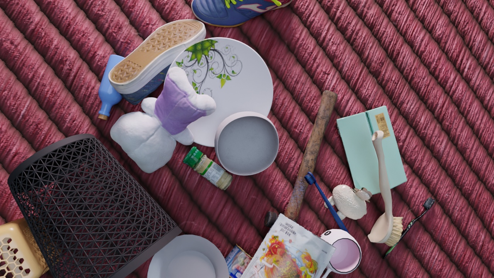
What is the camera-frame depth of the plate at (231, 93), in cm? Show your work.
Opposite edges: (175, 59), (213, 146)
Real size across the line of sight ≈ 20.2 cm
Apparent size = √((213 - 175)² + (146 - 59)²) = 95 px
Focal length ≈ 350 px
Depth = focal length · real size / apparent size = 350 · 20.2 / 95 = 74.4 cm
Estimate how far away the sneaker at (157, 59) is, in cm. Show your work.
Opposite edges: (114, 89), (196, 20)
Real size across the line of sight ≈ 22.2 cm
Apparent size = √((196 - 114)² + (89 - 20)²) = 107 px
Depth = focal length · real size / apparent size = 350 · 22.2 / 107 = 72.6 cm
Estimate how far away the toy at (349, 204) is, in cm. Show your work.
Opposite edges: (327, 198), (370, 198)
Real size across the line of sight ≈ 9.4 cm
Apparent size = 370 - 327 = 43 px
Depth = focal length · real size / apparent size = 350 · 9.4 / 43 = 76.5 cm
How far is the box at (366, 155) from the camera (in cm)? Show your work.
Opposite edges: (357, 113), (379, 192)
Real size across the line of sight ≈ 18.7 cm
Apparent size = √((379 - 357)² + (192 - 113)²) = 82 px
Depth = focal length · real size / apparent size = 350 · 18.7 / 82 = 79.8 cm
